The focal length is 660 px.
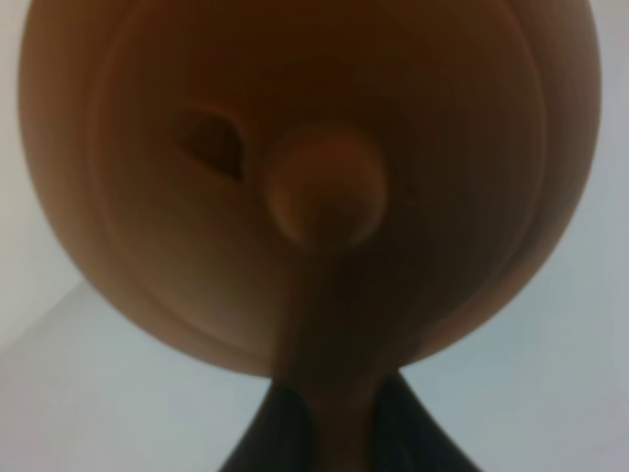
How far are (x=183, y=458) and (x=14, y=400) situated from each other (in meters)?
0.090

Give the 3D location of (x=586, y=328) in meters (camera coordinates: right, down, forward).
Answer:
(0.114, 0.039, 0.283)

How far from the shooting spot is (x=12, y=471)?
338mm

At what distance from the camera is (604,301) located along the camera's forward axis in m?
0.278

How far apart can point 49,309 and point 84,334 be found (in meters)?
0.021

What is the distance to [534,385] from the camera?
294 millimetres

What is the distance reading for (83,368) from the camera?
12.68 inches

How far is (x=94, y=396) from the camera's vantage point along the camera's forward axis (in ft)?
1.061

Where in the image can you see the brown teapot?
(309, 164)

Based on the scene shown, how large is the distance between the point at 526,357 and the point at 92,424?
0.207 meters

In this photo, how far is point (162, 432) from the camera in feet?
1.051

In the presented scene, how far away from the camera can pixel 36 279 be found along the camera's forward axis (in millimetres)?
315

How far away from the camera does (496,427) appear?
12.02 inches

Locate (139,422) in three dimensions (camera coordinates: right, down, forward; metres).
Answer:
(-0.084, 0.090, 0.322)

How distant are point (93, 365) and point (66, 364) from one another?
0.045 ft
